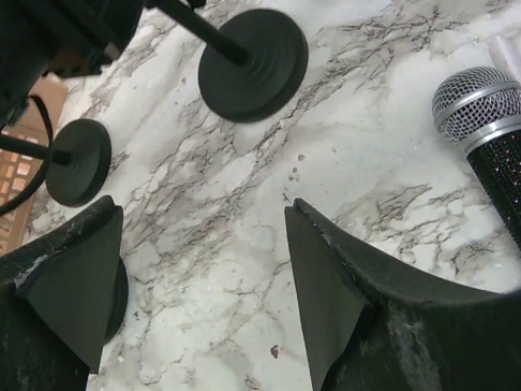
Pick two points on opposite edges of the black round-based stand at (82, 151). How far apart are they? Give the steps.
True size ≈ 10.6 cm
Endpoints: (70, 207), (89, 120)
Apparent size = sqrt((89 - 70)^2 + (207 - 120)^2) = 89 px
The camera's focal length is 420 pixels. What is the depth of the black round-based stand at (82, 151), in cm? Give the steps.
Depth = focal length * true size / apparent size = 420 * 10.6 / 89 = 50.0 cm
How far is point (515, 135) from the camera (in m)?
0.236
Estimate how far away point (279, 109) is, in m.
0.375
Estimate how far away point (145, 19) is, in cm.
51.6
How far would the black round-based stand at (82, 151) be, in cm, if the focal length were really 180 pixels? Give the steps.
Depth = focal length * true size / apparent size = 180 * 10.6 / 89 = 21.4 cm
